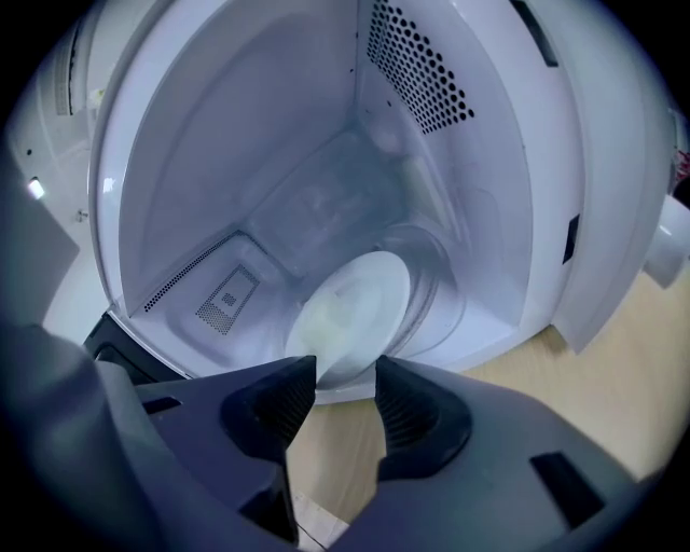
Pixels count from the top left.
How far away from the viewer does the spot at (233,252) sit?
=> The camera's distance to the spot at (233,252) comes out to 9.9 inches.
How far does the spot at (360,414) lie from the point of view of this shot?
=> The camera is separated from the spot at (360,414) by 5.1 inches.
How far away does the spot at (298,303) sit from the point where this was shot?
=> The depth of the spot at (298,303) is 10.6 inches.
